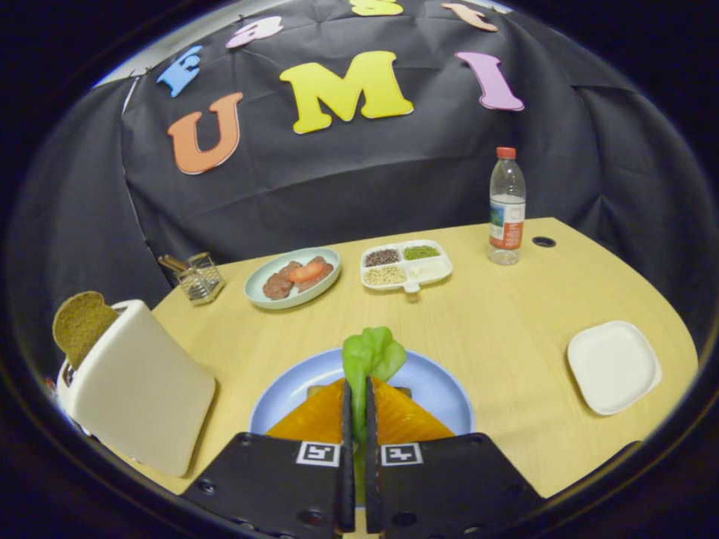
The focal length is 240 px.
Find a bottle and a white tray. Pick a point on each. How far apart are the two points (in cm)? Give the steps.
Bottle: pixel (507, 184), depth ≈ 31.8 cm
White tray: pixel (427, 270), depth ≈ 41.1 cm
Gap in the image plane ≈ 20.2 cm
Depth gap = 41.1 - 31.8 = 9.3 cm
Distance = √(gap in the image plane² + depth gap²) = √(20.2² + 9.3²) = 22.2 cm
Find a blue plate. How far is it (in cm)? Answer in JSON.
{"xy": [424, 376], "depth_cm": 20.3}
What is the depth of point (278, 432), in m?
0.073
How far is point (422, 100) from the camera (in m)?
0.513
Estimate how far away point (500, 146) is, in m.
0.572
